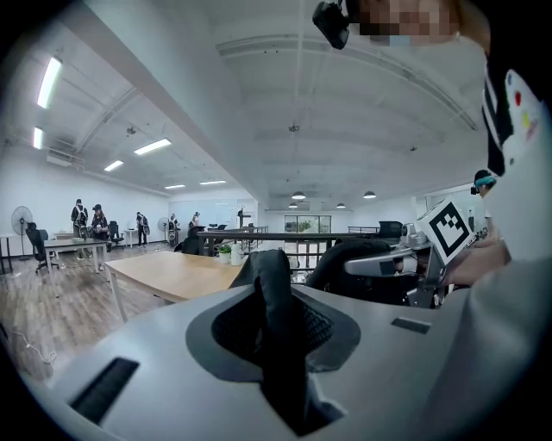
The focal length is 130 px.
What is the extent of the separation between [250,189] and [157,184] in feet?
17.935

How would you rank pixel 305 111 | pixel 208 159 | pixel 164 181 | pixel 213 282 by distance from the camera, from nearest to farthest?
1. pixel 213 282
2. pixel 305 111
3. pixel 208 159
4. pixel 164 181

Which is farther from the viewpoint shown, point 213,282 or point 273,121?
point 273,121

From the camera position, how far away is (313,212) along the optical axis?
708.4 cm

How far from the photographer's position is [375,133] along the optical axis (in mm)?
2845

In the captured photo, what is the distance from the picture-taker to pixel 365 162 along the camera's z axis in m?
4.569

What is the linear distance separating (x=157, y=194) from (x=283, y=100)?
22.929 feet

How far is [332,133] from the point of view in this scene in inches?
128.60

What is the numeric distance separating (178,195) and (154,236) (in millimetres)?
2420

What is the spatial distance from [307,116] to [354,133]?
158.7cm

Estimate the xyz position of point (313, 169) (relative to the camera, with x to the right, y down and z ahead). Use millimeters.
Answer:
(1740, -2367, 5673)

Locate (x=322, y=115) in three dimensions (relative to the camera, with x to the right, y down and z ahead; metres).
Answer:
(1.141, -2.586, 2.605)

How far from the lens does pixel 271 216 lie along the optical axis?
7036 millimetres

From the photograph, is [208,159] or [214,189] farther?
[214,189]

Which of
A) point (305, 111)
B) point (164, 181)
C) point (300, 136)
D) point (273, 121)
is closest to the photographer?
point (305, 111)

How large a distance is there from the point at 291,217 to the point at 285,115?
16.415 ft

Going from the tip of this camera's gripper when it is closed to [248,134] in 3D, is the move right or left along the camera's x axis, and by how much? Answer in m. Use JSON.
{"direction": "left", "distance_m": 0.732}

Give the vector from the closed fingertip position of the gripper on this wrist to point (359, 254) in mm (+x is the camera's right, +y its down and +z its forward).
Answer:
(133, 5, 84)

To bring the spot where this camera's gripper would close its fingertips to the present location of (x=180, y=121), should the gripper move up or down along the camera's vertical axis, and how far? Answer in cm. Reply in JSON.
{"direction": "up", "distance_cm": 111.6}

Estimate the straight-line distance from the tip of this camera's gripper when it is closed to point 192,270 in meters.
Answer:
1.135

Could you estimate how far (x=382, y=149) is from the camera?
3483mm

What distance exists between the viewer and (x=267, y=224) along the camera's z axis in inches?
275.13

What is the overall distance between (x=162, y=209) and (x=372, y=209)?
11.568 metres

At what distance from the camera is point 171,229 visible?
5.575 m

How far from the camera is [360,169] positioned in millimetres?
5234

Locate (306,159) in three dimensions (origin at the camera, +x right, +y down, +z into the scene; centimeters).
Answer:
(124.2, -245.5, 491.9)

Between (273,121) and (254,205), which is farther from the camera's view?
(254,205)
